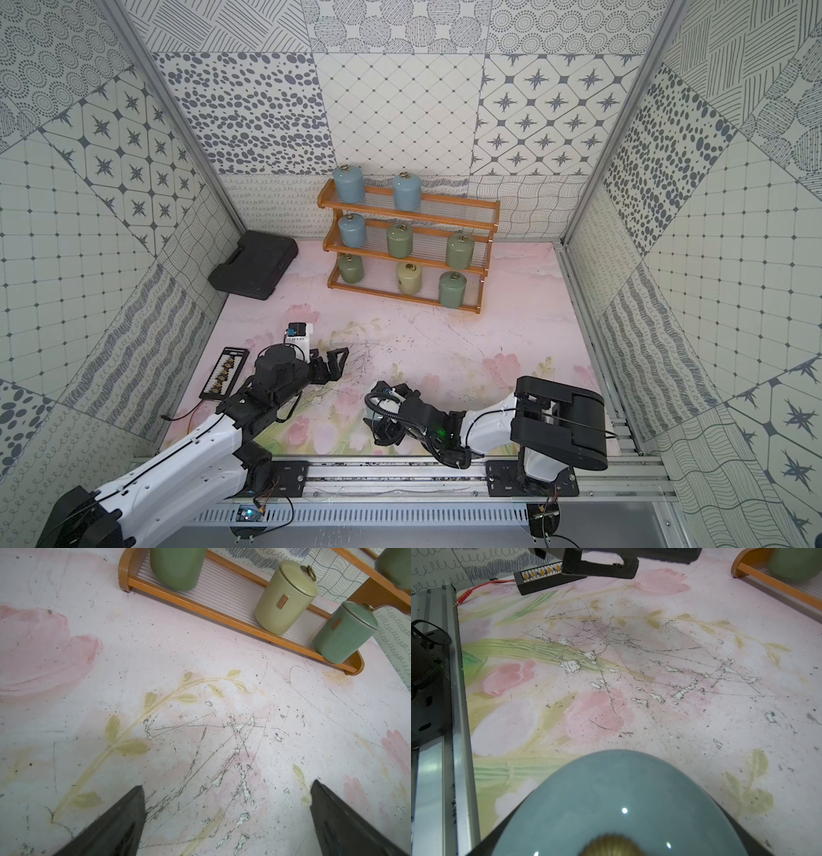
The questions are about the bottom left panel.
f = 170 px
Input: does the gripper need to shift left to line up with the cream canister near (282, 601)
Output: no
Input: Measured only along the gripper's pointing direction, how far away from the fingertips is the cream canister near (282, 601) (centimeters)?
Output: 25.9 cm
